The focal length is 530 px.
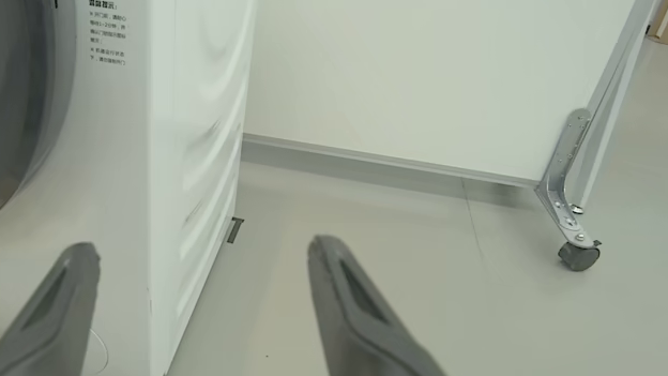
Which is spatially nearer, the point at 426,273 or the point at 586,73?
the point at 426,273

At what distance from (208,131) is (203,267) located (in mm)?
235

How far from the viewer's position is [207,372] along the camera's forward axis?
67.6cm

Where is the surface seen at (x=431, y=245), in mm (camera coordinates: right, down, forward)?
(170, 106, 1032)

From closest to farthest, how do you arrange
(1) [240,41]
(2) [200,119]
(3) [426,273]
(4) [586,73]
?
(2) [200,119]
(1) [240,41]
(3) [426,273]
(4) [586,73]

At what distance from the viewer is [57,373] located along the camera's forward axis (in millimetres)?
80

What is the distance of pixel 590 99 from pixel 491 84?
0.572 ft

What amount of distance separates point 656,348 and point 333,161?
653 mm

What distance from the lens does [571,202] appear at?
1156mm

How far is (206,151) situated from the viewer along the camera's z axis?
0.617 meters

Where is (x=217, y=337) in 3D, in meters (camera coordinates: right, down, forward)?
(-0.159, 0.210, 0.729)

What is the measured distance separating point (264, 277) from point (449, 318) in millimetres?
282

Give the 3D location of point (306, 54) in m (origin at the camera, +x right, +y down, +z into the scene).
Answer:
(-0.051, -0.249, 1.017)

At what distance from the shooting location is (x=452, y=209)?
1.156 meters

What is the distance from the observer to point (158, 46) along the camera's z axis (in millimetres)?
388

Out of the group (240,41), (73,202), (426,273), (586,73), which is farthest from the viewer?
(586,73)

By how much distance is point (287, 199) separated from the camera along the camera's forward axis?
1075mm

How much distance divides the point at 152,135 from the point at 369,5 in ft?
2.166

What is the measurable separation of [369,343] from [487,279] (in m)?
0.926

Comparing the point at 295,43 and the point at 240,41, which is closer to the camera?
the point at 240,41

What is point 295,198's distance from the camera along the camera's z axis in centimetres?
108.1

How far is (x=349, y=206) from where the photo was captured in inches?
43.11

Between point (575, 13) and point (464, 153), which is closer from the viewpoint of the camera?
point (575, 13)
